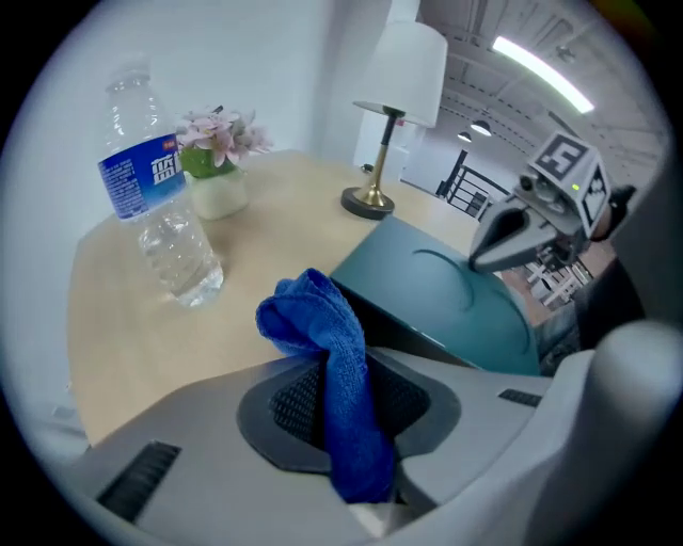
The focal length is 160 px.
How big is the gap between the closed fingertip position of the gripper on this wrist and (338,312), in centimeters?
3.0

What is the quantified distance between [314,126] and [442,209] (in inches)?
35.33

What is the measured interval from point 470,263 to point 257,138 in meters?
0.39

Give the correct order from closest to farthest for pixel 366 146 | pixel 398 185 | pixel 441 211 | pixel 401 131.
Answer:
pixel 441 211
pixel 398 185
pixel 366 146
pixel 401 131

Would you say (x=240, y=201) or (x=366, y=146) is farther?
(x=366, y=146)

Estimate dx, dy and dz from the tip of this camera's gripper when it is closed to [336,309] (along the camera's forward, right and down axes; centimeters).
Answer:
(-0.9, -1.2, -2.8)

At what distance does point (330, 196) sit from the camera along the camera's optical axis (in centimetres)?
38.1

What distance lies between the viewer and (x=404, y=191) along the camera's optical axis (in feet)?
1.79

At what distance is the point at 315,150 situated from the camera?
921 millimetres

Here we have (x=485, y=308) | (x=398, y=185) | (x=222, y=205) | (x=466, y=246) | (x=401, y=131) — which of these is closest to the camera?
(x=485, y=308)

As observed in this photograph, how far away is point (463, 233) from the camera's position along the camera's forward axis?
41.8cm

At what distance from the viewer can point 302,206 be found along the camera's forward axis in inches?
12.79

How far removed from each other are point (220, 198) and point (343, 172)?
467mm

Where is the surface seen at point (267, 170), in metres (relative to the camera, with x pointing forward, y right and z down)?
(0.461, -0.252, -0.340)

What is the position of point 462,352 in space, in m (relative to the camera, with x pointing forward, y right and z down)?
(0.097, 0.091, 0.062)

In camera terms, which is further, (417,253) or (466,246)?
(466,246)

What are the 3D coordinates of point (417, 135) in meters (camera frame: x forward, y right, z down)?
(3.309, 2.012, -3.607)

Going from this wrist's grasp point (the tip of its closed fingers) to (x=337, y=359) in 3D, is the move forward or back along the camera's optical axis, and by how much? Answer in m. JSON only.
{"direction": "back", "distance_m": 0.026}

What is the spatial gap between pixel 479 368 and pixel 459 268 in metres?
0.11

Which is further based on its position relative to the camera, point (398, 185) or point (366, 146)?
point (366, 146)

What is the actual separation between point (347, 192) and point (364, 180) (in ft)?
0.76

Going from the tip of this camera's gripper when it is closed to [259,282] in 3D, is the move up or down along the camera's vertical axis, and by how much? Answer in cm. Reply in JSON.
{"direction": "up", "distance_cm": 3.9}

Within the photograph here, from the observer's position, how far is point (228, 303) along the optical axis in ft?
0.52

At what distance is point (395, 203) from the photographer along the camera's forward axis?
1.442ft

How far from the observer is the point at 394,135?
4.063 feet

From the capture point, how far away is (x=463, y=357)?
0.309 feet

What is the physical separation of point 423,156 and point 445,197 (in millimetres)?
1586
